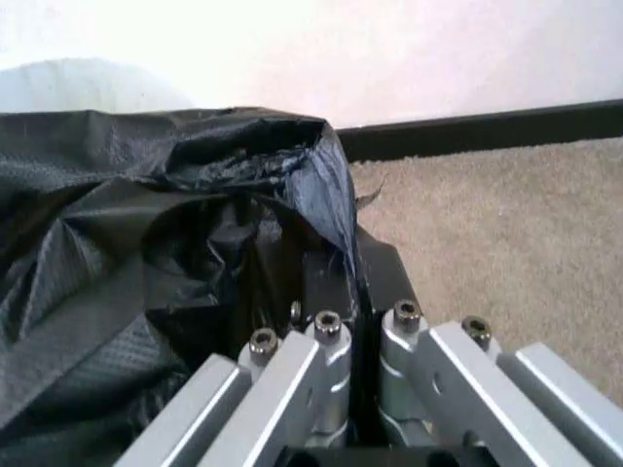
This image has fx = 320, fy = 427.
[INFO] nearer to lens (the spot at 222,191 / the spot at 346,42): the spot at 222,191
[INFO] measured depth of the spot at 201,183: 13.6 cm
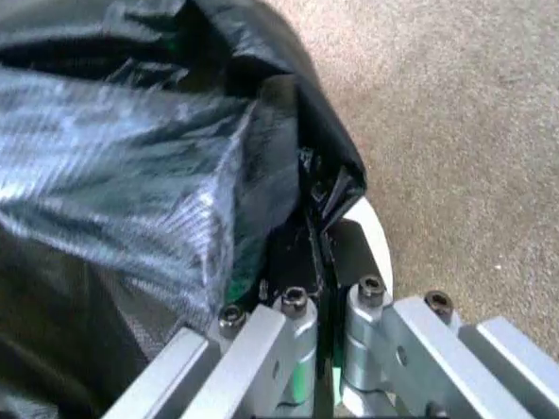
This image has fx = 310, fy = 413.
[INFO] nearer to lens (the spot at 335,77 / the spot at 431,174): the spot at 431,174
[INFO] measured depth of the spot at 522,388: 6.5 cm
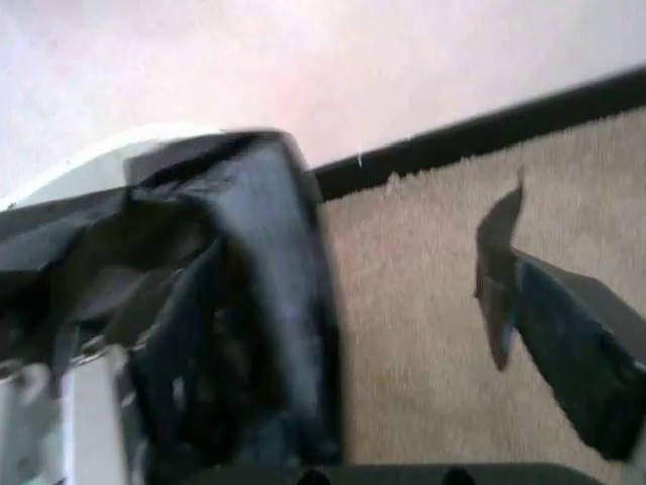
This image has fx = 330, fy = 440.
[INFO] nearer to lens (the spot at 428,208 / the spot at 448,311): the spot at 448,311
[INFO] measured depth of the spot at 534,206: 43.5 cm
